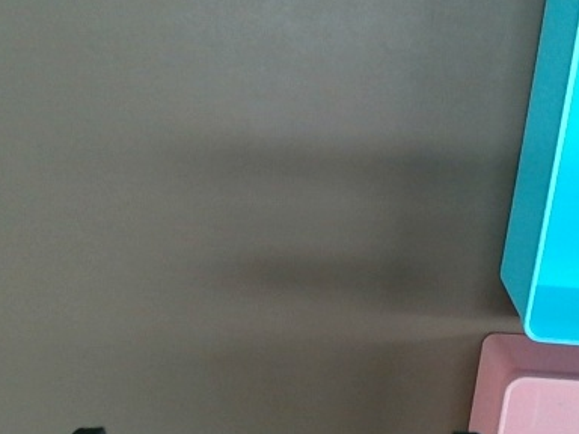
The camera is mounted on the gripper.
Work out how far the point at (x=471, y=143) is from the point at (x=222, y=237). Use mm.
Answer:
Approximately 233 mm.
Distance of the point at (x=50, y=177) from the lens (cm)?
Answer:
Roughly 52.3 cm from the viewpoint.
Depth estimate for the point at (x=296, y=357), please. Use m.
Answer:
That's 0.551 m.
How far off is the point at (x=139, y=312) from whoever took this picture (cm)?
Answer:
That's 54.9 cm.
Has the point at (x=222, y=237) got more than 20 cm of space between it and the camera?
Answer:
Yes.
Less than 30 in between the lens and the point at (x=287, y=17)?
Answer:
Yes.
